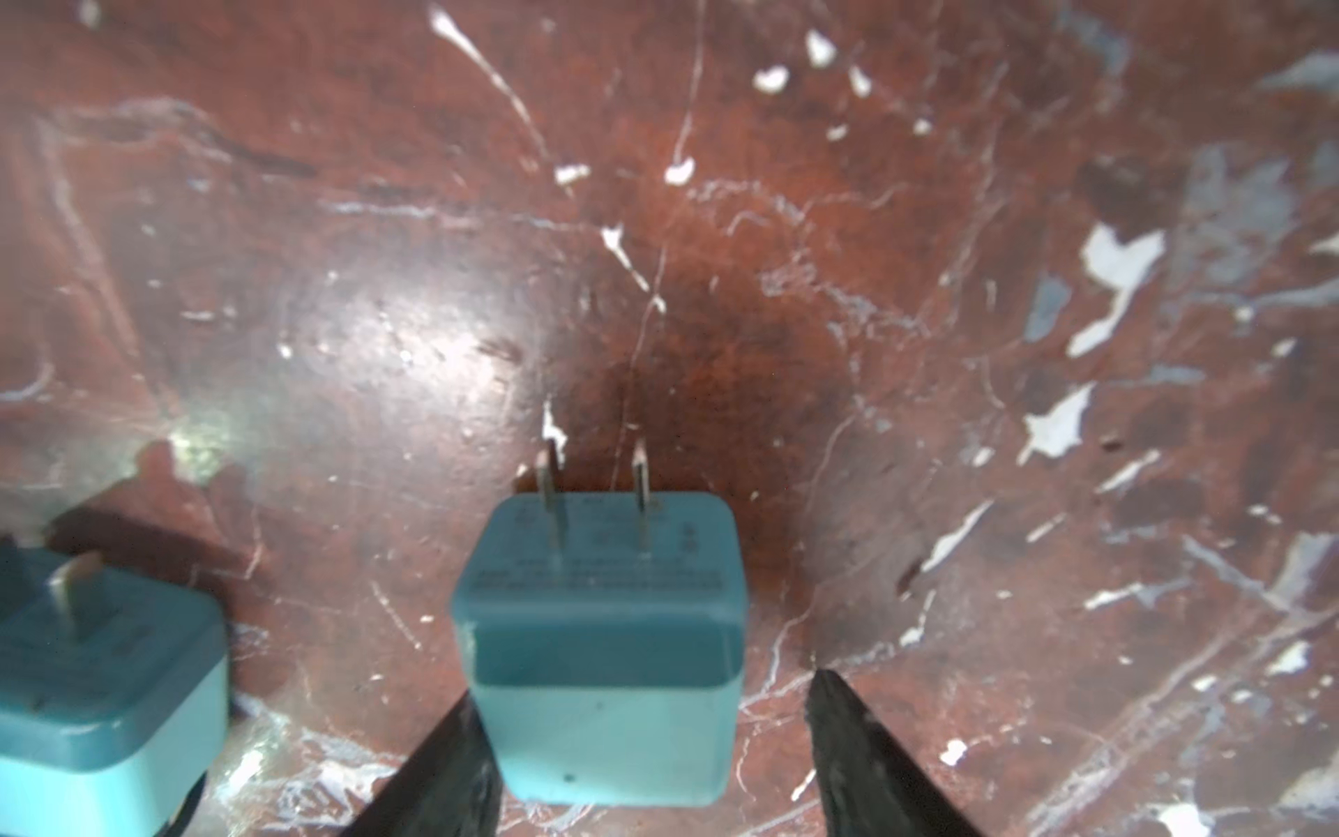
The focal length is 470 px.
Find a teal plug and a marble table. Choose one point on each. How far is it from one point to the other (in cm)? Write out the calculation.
Teal plug: pixel (600, 579), depth ≈ 6.7 cm
Marble table: pixel (941, 216), depth ≈ 6.4 cm
Offset in the image plane ≈ 6.7 cm
Depth offset = 6.7 − 6.4 = 0.3 cm
Total distance = √(offset in the image plane² + depth offset²) = √(6.7² + 0.3²) = 6.7 cm
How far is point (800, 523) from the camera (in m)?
0.086
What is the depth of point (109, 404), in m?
0.080
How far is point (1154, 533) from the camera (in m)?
0.085
